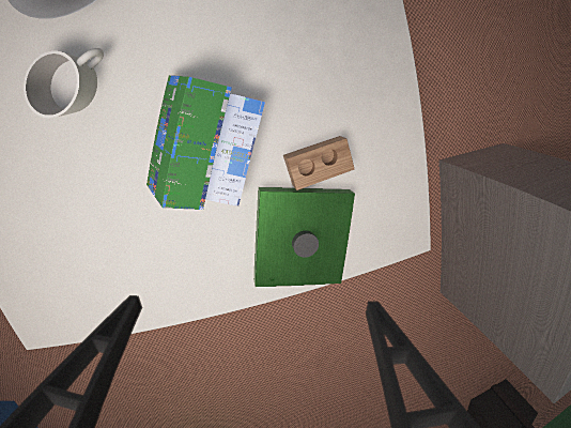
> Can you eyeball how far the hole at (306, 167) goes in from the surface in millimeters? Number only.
11
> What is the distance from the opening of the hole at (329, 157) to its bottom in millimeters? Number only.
15
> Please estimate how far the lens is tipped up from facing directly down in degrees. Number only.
23
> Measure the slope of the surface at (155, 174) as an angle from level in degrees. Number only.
65
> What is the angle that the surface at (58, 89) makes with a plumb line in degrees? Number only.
90
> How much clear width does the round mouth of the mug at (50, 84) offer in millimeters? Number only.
70
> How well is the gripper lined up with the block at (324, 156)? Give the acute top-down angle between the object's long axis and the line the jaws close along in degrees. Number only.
18
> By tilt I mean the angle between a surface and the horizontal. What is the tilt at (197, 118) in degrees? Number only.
25
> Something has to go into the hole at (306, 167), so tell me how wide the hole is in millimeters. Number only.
22
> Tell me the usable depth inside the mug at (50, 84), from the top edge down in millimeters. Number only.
63
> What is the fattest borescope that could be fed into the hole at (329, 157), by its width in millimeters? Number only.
22
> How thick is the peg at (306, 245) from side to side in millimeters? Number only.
35
